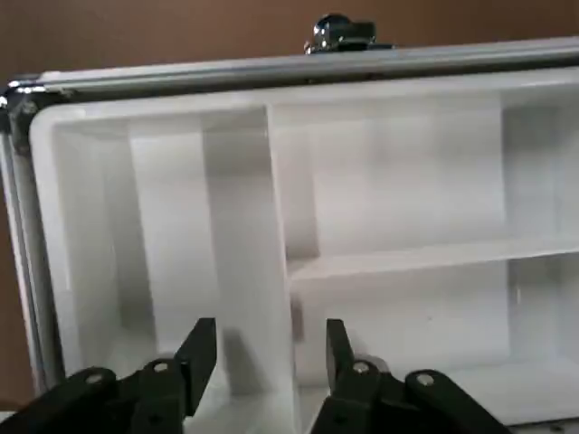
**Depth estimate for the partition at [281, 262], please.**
15.2 cm

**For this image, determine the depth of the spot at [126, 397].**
9.7 cm

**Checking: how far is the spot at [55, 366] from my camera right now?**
12.9 cm

